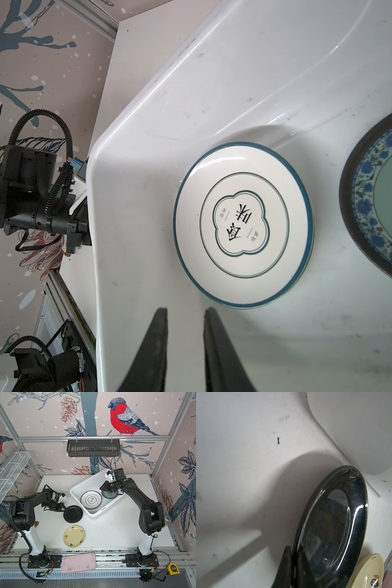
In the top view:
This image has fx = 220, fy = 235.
Work out how far left or right the emblem plate seen at (242, 225) is from the claw. A rough figure will do. Use a full sentence.
Answer: Relative to the jaws, the side-to-side position of the emblem plate seen at (242, 225) is 72 mm right.
Would moving the gripper 100 mm in its pointing direction leave it still before the emblem plate seen at (242, 225)?
Answer: yes
